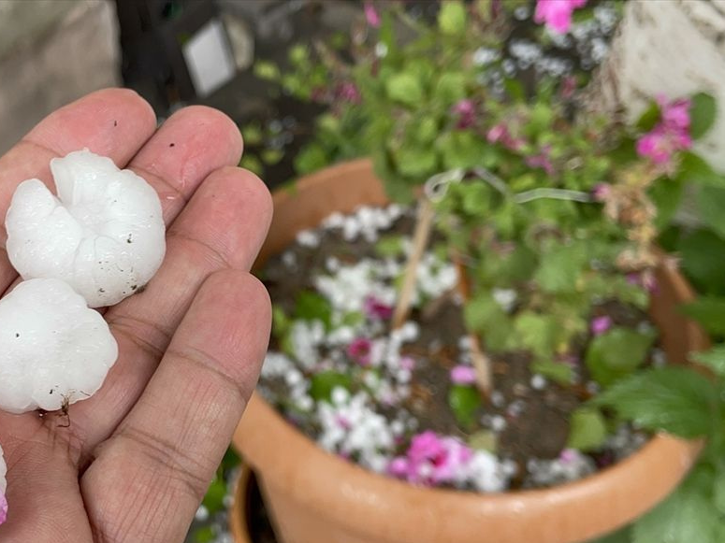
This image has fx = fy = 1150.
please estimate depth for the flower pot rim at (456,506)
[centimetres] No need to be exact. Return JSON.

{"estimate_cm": 60}

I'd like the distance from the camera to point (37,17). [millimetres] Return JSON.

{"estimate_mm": 836}

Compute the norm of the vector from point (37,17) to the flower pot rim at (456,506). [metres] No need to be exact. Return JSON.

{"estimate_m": 0.47}

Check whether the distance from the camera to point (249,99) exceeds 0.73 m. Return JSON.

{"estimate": true}

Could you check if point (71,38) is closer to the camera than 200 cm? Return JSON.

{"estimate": true}

